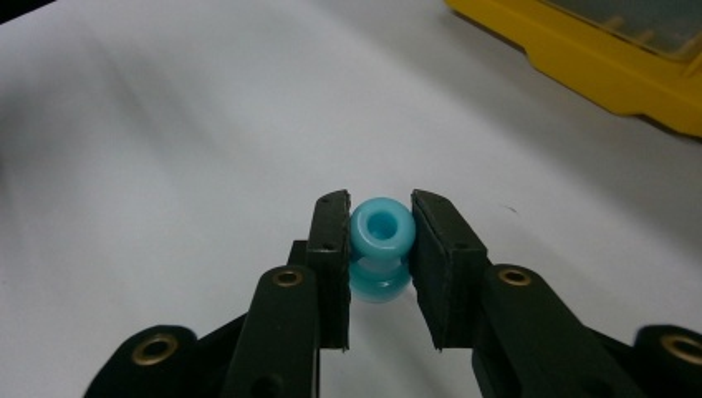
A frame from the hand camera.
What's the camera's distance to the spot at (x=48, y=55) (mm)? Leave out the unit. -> 258
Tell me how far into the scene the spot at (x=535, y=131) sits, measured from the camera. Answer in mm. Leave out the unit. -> 172
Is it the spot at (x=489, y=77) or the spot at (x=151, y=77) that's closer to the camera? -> spot at (x=489, y=77)
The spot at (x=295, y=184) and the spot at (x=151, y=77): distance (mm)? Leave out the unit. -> 137
